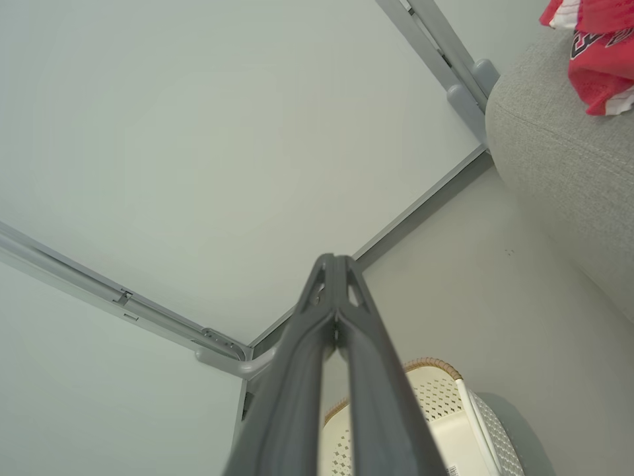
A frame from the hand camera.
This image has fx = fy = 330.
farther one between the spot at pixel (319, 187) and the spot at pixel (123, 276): the spot at pixel (123, 276)
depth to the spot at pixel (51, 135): 27.3 inches
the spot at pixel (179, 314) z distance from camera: 39.2 inches
